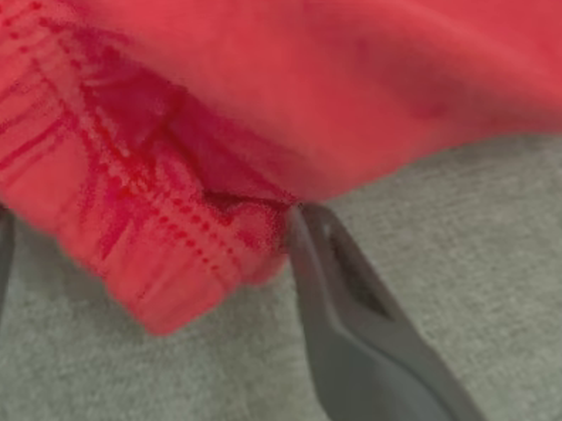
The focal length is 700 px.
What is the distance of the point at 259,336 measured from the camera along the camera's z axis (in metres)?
0.111

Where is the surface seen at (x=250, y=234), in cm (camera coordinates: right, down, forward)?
(-0.5, 0.3, 10.2)

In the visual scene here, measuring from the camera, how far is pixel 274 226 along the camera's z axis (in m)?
0.106

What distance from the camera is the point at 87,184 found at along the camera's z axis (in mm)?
88

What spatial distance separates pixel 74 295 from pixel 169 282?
1.9cm

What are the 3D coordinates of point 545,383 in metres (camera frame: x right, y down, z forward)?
(0.042, 0.028, 0.126)

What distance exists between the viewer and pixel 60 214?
0.086 metres

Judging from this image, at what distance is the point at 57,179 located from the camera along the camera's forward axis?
0.282 feet

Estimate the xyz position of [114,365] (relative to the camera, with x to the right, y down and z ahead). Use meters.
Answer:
(-0.024, 0.023, 0.102)

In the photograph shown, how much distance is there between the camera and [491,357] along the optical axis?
12.4cm

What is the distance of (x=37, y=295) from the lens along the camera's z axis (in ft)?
0.333

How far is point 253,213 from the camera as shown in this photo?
0.103 metres

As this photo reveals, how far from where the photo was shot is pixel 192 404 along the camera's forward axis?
0.104 metres
